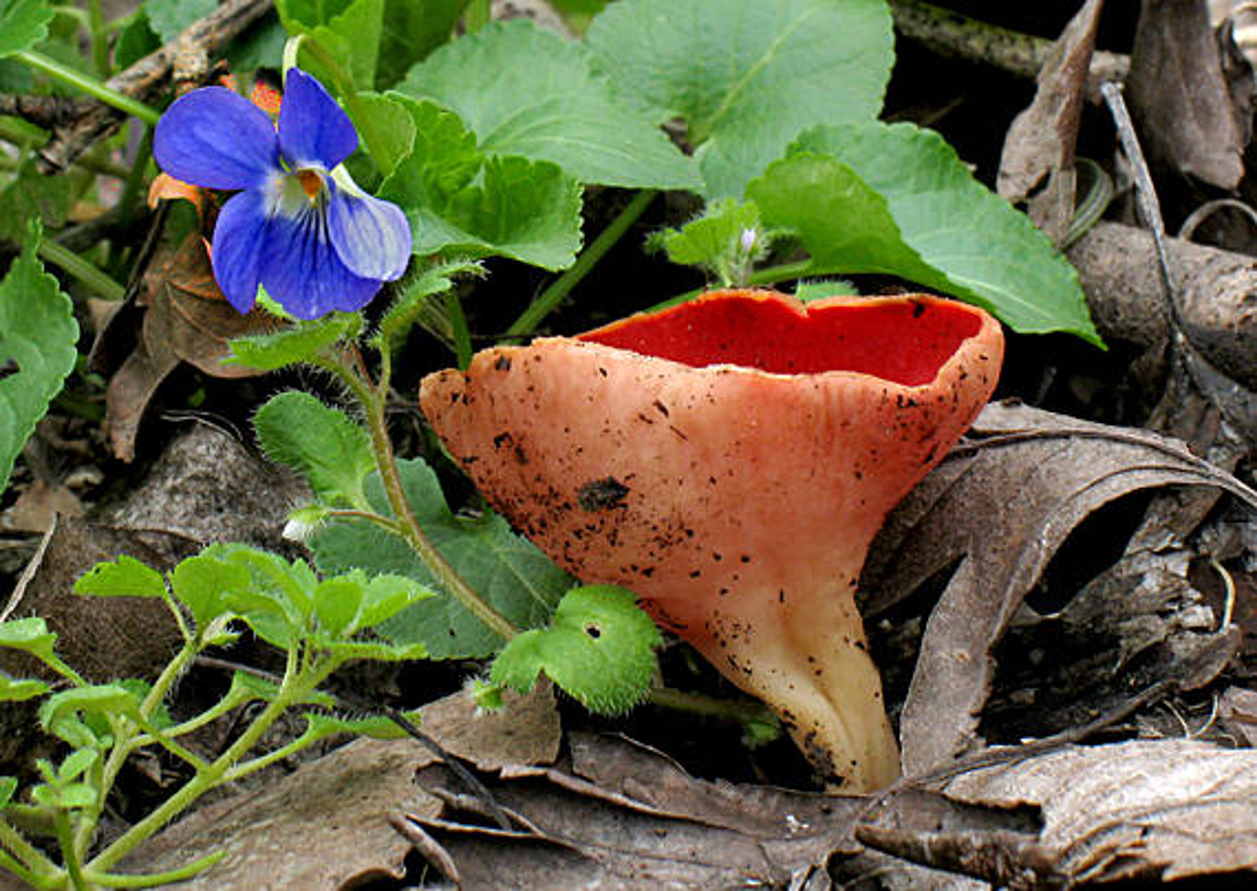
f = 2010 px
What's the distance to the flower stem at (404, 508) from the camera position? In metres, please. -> 0.136 m.
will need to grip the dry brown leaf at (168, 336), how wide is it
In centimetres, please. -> 1.6 cm.
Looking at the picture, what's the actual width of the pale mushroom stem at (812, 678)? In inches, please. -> 0.3 in.
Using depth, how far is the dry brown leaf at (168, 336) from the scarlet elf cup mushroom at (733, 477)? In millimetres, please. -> 60 mm.
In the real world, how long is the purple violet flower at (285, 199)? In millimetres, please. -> 18 mm.
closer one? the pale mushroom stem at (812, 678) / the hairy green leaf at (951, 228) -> The pale mushroom stem.
